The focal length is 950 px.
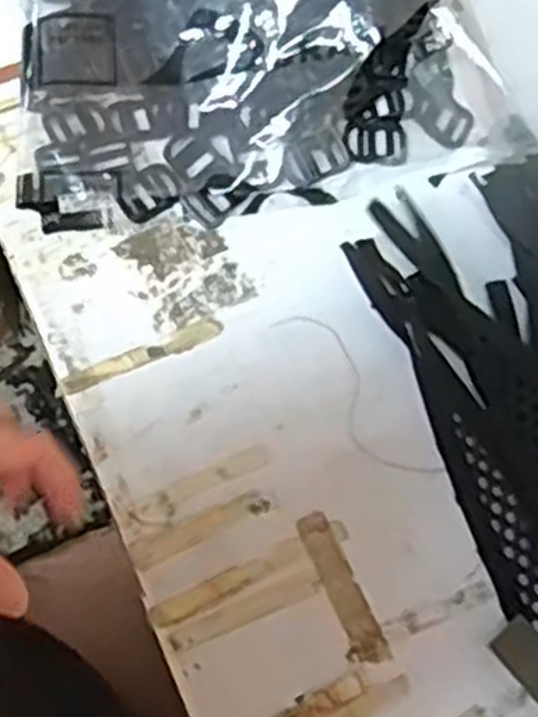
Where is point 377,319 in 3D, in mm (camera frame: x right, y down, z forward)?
(56, -22, 506)

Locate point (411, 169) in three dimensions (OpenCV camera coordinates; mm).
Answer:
(78, -105, 526)

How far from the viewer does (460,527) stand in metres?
0.477

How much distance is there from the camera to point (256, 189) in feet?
1.687

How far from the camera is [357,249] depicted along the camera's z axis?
496 mm

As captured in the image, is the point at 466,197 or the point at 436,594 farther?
the point at 466,197

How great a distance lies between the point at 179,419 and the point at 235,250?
96 mm

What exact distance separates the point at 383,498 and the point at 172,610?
0.370ft

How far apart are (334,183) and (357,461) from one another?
0.150 meters

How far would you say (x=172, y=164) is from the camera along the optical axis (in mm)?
515

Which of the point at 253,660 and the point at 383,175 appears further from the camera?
the point at 383,175

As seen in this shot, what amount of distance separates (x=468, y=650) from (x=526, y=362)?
13.5 cm

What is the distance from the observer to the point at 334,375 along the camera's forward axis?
0.495 m

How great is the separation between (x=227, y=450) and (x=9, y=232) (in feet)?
0.535

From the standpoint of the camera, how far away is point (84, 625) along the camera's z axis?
47.4cm

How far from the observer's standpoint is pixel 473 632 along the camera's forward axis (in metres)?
0.462

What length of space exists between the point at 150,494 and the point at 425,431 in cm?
13.9

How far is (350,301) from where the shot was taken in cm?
50.8

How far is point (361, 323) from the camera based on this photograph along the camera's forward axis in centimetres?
50.5

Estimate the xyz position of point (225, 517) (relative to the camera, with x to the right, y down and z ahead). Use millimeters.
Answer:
(-22, 74, 468)
